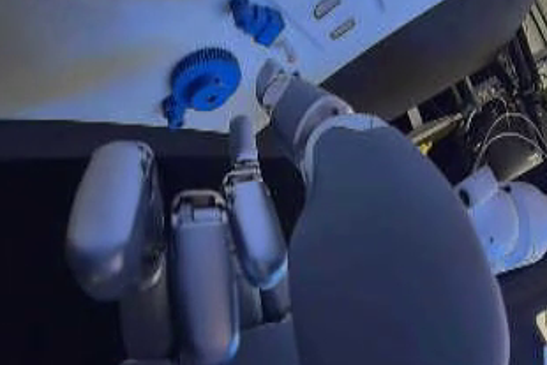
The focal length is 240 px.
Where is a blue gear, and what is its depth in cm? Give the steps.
Position in the image: (205, 80)
Endpoints: (185, 58), (212, 110)
Span in the image = sqrt((212 - 185)^2 + (110 - 58)^2) = 59 px
Physical span: about 4.5 cm
Distance from the camera = focal length * physical span / span in the image = 240 * 4.5 / 59 = 18.3 cm
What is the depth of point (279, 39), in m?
0.193
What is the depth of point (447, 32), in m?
0.284
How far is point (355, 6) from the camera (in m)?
0.182
